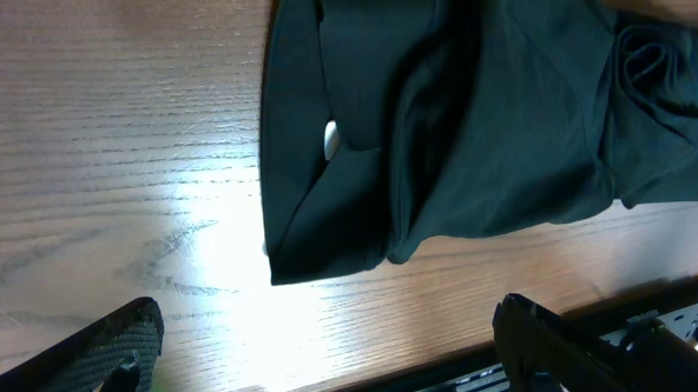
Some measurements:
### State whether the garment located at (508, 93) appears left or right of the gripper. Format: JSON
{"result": "right"}

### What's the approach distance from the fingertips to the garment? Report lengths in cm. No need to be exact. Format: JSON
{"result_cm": 17}

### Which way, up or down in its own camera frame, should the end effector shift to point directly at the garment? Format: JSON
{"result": "up"}

